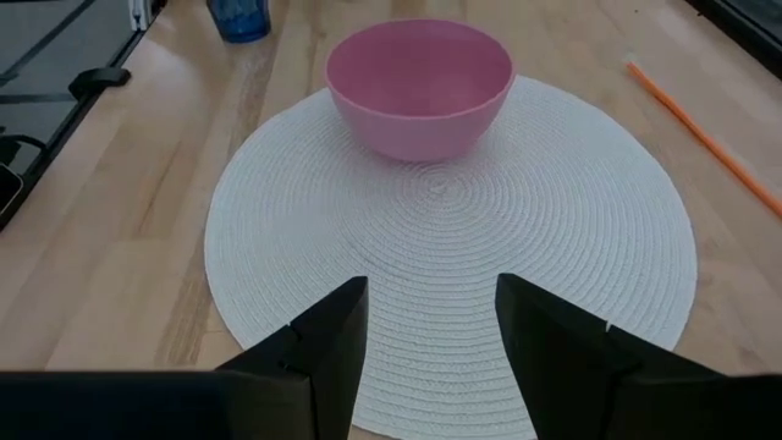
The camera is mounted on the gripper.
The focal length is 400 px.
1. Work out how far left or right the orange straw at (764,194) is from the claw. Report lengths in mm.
280 mm to the right
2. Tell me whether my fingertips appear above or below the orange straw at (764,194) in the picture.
below
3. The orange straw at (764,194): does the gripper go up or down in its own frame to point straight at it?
down
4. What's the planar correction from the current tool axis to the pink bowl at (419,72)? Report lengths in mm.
14 mm to the right, 57 mm up
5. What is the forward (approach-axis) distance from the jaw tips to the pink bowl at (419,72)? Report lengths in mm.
303 mm
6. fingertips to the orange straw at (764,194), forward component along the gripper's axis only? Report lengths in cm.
20.0 cm
